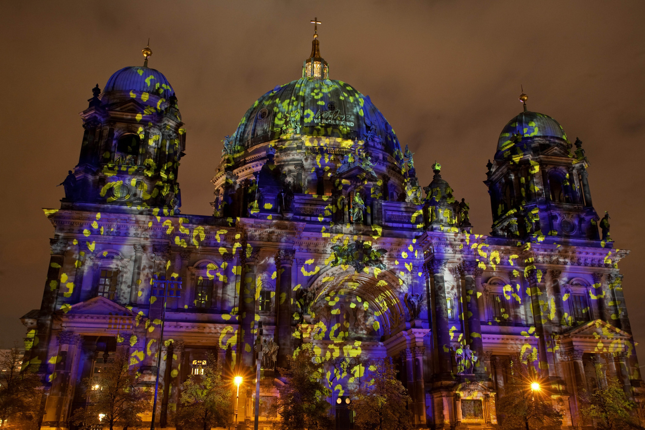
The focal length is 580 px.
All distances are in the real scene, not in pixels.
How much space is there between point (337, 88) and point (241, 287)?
28.0 m

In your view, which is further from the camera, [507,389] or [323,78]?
[323,78]

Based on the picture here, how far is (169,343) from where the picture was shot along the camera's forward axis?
120 feet

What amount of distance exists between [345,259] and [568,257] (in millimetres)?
17232

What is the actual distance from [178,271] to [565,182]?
3119 centimetres

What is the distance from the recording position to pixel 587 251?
43844 millimetres

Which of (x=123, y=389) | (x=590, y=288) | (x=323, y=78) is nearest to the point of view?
(x=123, y=389)

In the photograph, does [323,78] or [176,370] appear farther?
[323,78]

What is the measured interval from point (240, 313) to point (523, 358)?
20324 millimetres

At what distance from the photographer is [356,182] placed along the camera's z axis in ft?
141

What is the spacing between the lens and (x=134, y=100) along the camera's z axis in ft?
138

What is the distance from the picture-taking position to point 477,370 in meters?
38.0

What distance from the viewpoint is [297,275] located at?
1564 inches

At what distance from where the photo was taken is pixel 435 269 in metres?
40.6

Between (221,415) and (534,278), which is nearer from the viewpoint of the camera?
(221,415)

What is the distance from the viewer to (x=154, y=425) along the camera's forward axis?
31.3 meters

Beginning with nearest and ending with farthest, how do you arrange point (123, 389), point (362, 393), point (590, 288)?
1. point (123, 389)
2. point (362, 393)
3. point (590, 288)

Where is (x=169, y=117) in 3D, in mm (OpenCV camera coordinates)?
(-11222, -7184, 42719)

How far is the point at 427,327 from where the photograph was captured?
39.8 metres

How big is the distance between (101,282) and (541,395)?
29.9m

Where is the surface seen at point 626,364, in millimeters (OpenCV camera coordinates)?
(21491, 10570, 41094)

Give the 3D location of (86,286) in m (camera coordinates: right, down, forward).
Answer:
(-14.90, 4.52, 36.78)

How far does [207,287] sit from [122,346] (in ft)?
22.0
